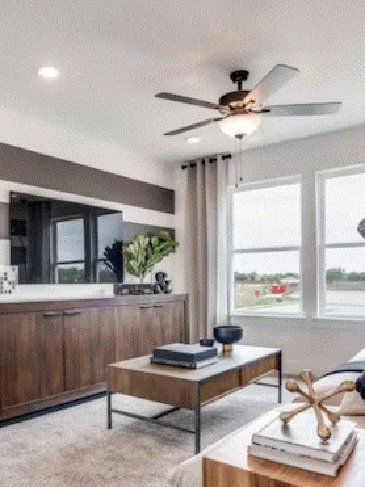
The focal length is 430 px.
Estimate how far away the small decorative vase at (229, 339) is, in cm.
330.1
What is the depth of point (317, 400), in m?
1.208
